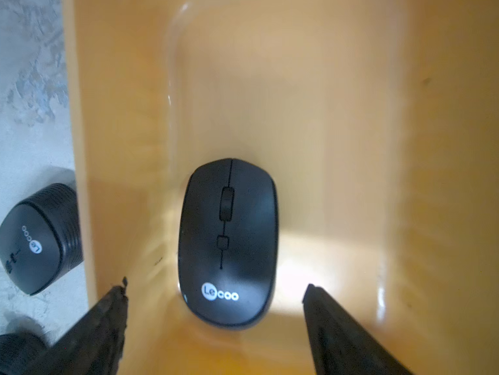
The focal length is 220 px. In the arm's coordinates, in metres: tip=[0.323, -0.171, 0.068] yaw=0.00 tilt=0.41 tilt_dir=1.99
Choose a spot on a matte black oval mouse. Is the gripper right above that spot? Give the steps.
Matte black oval mouse: at (226, 241)
Where the gripper would land: (228, 269)
Gap right in the image ~ -0.002 m
Gap up in the image ~ 0.014 m
Image right, in the arm's axes = (cos(yaw), sin(yaw)) = (cos(0.00), sin(0.00)) = (1.000, 0.000)
Image up, in the arm's axes = (-sin(yaw), cos(yaw)) = (0.000, 1.000)
Move = gap right * image right + gap up * image up = -0.002 * (1.000, 0.000) + 0.014 * (0.000, 1.000) = (-0.002, 0.014) m
Target = tip + move = (0.323, -0.171) + (-0.002, 0.014) = (0.321, -0.157) m
Distance to move = sqrt((-0.002)**2 + 0.014**2) = 0.014 m
Lined up (within 0.02 m)? 0.014 < 0.02, so yes
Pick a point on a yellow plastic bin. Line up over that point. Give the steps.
Yellow plastic bin: at (357, 119)
Where the gripper would land: (228, 269)
Gap right in the image ~ 0.068 m
Gap up in the image ~ 0.076 m
Image right, in the arm's axes = (cos(yaw), sin(yaw)) = (cos(0.00), sin(0.00)) = (1.000, 0.000)
Image up, in the arm's axes = (-sin(yaw), cos(yaw)) = (0.000, 1.000)
Move = gap right * image right + gap up * image up = 0.068 * (1.000, 0.000) + 0.076 * (0.000, 1.000) = (0.068, 0.076) m
Target = tip + move = (0.323, -0.171) + (0.068, 0.076) = (0.391, -0.095) m
Distance to move = sqrt(0.068**2 + 0.076**2) = 0.102 m
Lined up already (within 0.02 m)? 0.102 >= 0.02, so no
